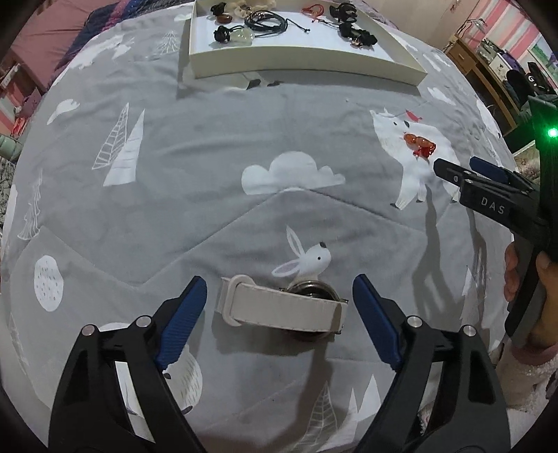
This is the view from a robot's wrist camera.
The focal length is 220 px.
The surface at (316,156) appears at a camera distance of 17 centimeters.
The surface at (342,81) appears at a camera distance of 21 centimeters.
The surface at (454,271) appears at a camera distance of 17 centimeters.
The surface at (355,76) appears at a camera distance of 21 centimeters.
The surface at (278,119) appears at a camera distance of 18 centimeters.
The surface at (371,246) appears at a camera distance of 16 centimeters.
